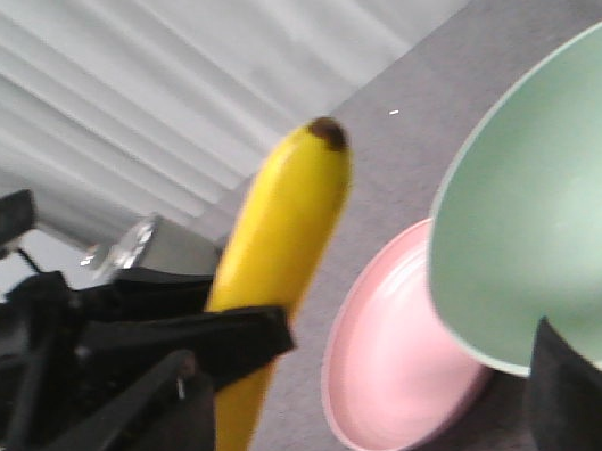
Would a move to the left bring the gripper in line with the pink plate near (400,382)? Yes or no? no
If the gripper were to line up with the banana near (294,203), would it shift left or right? Hmm, left.
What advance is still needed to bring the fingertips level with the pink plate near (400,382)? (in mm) Looks like 270 millimeters.
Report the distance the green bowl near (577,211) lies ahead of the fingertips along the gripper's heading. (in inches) 9.1 inches from the fingertips.
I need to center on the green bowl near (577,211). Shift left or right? Right!
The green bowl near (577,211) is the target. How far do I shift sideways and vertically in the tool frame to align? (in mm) It's 132 millimeters right and 38 millimeters down in the gripper's frame.
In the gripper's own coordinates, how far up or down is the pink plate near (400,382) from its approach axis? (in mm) Move the gripper 190 millimeters down.
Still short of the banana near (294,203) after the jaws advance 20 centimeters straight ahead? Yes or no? no
